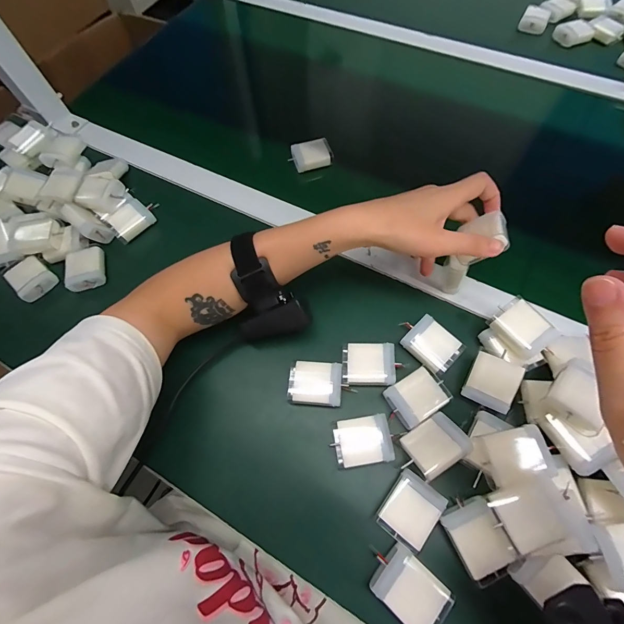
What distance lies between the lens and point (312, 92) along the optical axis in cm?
171.9

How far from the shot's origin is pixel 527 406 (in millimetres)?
318

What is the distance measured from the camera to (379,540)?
290 mm

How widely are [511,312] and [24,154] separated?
0.666 metres

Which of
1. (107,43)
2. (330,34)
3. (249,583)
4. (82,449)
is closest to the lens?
(82,449)

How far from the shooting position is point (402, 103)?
1663 millimetres

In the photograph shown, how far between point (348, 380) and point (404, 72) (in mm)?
1754

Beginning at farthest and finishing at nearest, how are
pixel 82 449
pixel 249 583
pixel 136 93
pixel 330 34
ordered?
pixel 330 34 → pixel 136 93 → pixel 249 583 → pixel 82 449

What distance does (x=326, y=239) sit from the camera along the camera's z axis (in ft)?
0.962

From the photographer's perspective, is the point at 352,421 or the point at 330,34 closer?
the point at 352,421

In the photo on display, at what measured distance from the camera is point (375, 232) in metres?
0.286

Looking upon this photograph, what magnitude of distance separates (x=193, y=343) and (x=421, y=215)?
0.833 ft

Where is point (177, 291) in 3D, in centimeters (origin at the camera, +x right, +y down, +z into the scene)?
(-12.0, -1.9, 30.1)

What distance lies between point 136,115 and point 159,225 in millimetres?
406

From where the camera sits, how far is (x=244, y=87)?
2.865 ft

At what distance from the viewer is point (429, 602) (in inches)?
10.13

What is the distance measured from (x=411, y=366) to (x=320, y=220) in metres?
0.167

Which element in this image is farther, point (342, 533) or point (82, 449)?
point (342, 533)

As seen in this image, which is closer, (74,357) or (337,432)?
(74,357)

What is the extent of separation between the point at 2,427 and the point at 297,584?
1.044 ft

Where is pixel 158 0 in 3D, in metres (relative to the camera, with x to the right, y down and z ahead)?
(-0.645, -1.311, 1.423)

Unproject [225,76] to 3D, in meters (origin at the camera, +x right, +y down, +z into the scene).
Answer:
(-0.207, -0.570, 0.816)

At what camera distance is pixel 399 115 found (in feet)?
5.615
